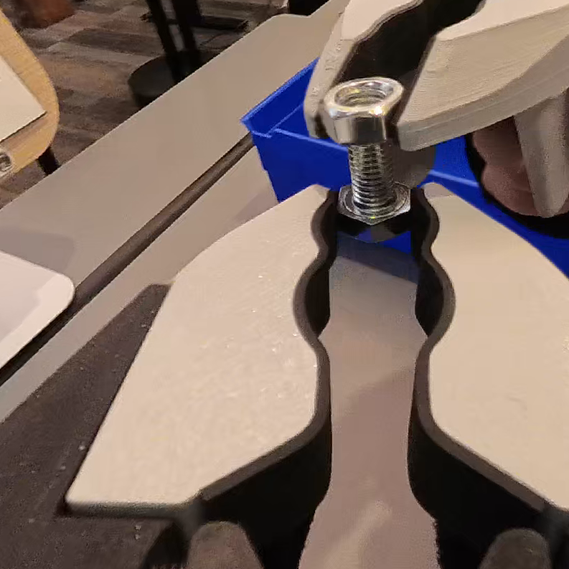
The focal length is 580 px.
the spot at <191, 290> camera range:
3.8 inches.
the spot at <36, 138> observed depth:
17.2 inches.
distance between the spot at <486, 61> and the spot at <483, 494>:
3.1 inches.
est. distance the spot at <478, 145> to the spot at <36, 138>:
13.6 inches.
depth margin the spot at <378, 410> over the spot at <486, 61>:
11.0 inches.
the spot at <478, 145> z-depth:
7.7 inches.
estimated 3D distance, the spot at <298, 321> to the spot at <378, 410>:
12.2 inches.
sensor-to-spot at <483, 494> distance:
2.6 inches.
